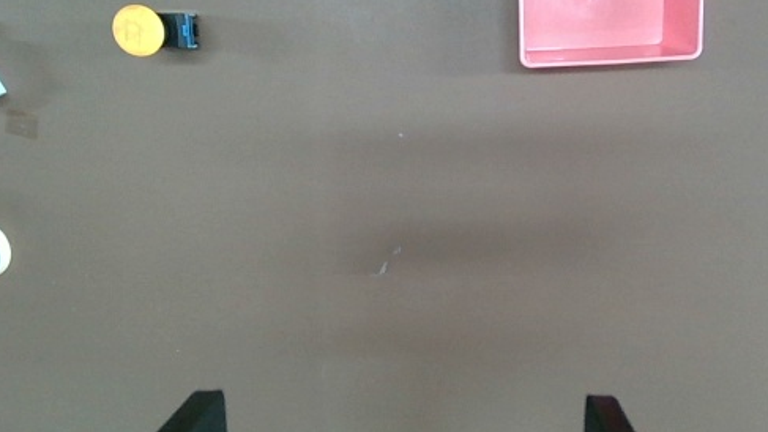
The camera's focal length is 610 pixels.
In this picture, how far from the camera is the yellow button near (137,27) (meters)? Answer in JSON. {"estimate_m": 0.468}
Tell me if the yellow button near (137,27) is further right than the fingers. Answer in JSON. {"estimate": false}
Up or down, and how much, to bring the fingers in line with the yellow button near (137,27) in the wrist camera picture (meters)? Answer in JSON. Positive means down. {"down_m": -0.148}
